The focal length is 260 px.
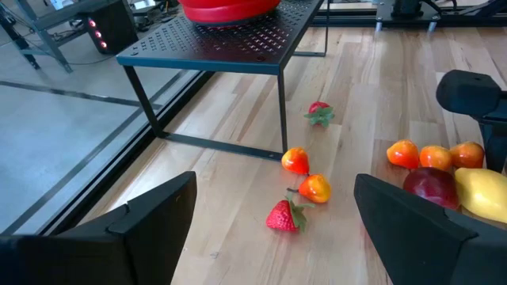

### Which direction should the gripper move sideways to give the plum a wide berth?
Left.

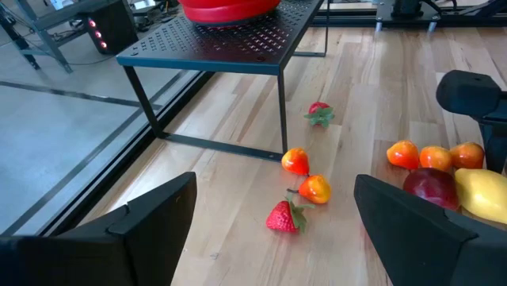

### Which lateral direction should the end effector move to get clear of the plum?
Left.

